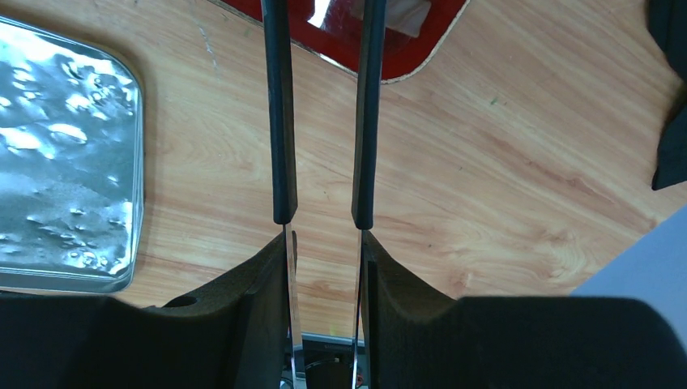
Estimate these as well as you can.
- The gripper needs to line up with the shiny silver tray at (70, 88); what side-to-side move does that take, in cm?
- Roughly 13.7 cm left.
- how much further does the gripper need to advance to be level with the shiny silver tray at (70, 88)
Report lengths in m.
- Something like 0.077 m.
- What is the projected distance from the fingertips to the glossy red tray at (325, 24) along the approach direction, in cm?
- It's 10.5 cm.
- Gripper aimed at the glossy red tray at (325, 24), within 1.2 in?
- No.
